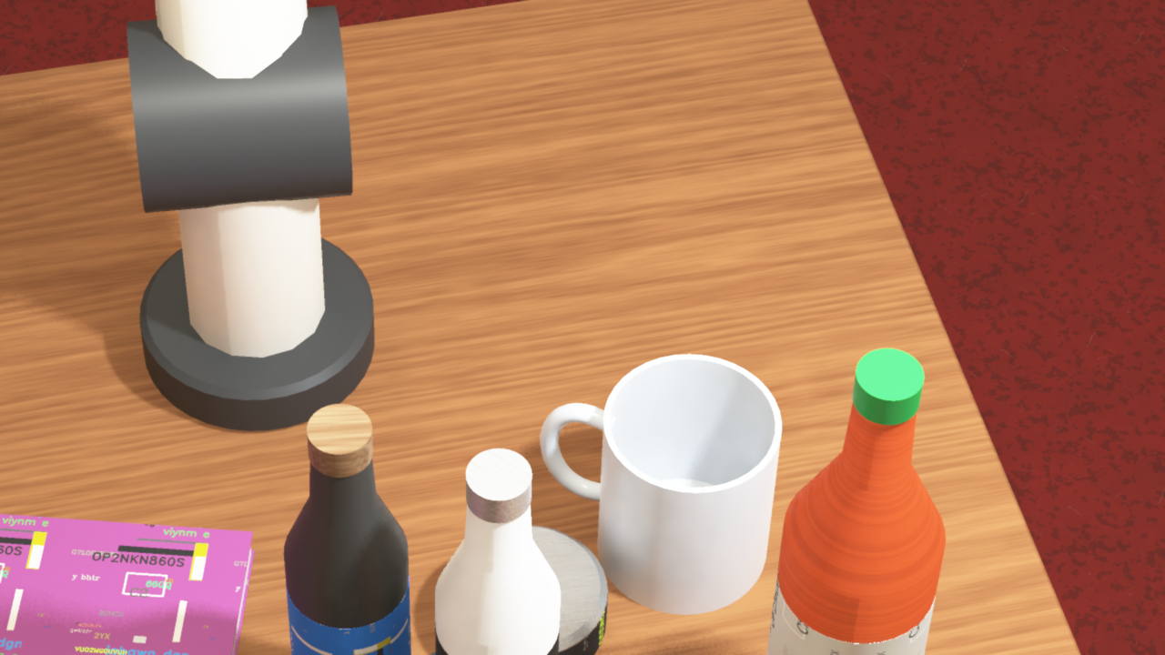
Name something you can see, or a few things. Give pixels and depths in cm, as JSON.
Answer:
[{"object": "bottle", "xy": [863, 532], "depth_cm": 137.1}]

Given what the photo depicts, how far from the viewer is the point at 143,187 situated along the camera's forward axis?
1538 mm

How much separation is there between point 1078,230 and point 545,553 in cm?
123.8

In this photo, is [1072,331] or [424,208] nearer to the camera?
[424,208]

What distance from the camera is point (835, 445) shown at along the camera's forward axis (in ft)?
5.523

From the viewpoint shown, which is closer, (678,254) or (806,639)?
(806,639)

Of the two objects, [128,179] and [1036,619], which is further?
[128,179]

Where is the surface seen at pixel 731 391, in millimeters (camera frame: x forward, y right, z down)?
(1593, 79, 34)

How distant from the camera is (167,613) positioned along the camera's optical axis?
5.167 feet

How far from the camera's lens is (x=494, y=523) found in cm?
137.4

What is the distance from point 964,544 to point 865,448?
0.315 m

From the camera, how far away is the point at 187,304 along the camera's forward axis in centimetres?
169.3

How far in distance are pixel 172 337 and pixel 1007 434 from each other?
106.3 centimetres

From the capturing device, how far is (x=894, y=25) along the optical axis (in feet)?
9.464

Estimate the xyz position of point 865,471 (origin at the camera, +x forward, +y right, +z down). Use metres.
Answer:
(1.353, 0.127, 0.065)

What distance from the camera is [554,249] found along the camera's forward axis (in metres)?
1.775

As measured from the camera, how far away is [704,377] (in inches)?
62.71

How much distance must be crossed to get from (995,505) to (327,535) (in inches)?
16.62
